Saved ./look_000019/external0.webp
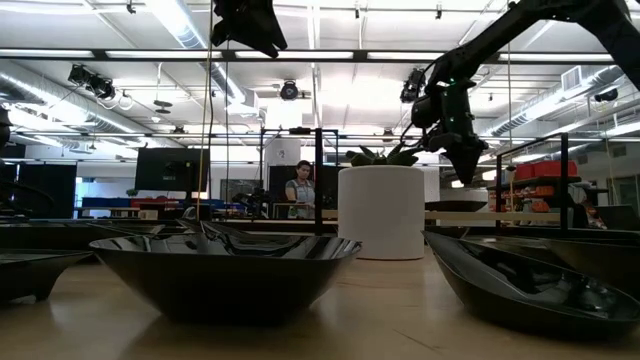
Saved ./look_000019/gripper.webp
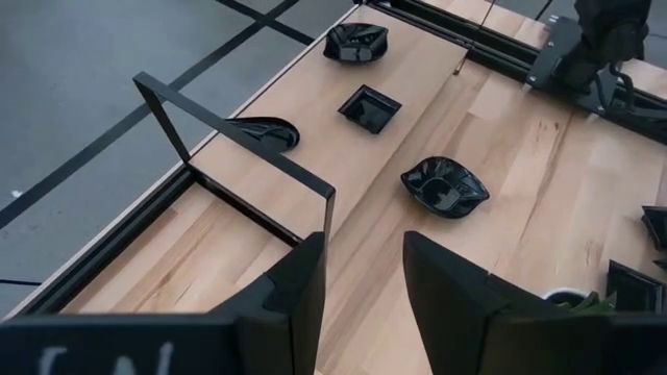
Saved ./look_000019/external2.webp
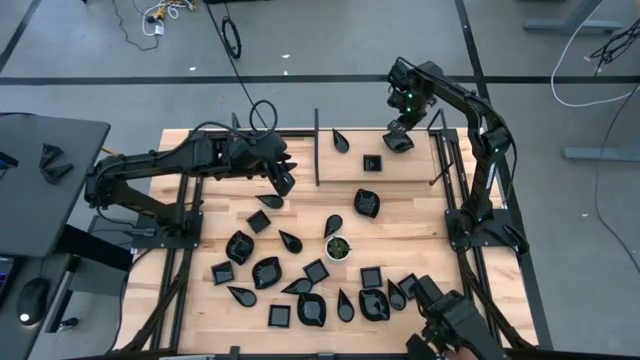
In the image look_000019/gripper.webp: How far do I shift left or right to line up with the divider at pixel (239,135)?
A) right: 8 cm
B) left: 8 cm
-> B)
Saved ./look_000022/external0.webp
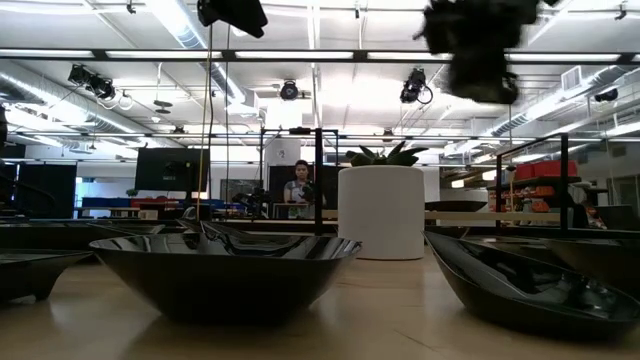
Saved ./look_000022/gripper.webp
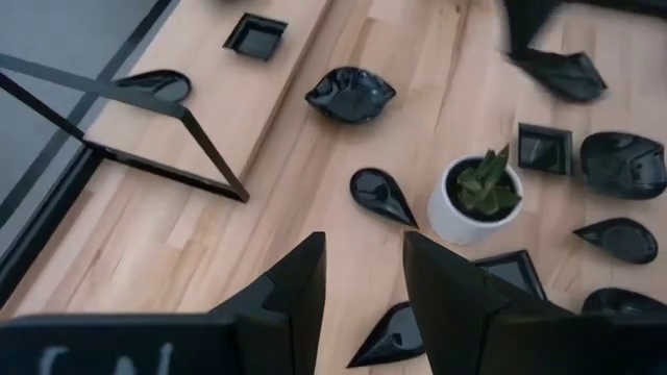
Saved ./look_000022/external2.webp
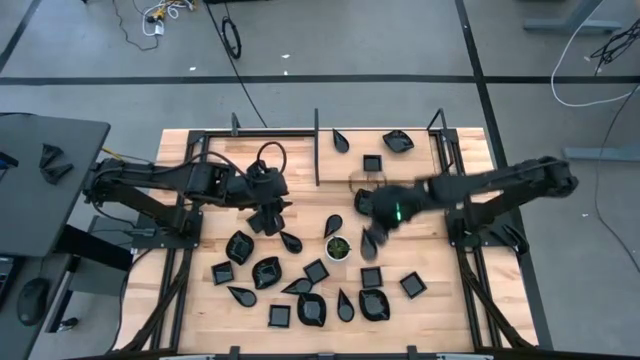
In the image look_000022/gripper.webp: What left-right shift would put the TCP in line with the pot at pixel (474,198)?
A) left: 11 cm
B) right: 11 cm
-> B)
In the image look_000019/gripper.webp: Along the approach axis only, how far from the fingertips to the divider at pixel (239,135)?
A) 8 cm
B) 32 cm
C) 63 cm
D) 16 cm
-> D)
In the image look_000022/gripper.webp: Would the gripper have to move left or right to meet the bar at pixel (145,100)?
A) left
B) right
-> A)
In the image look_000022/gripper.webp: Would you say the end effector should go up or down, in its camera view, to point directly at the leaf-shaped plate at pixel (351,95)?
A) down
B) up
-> B)
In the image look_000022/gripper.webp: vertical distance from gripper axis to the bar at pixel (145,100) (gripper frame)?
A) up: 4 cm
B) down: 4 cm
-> A)
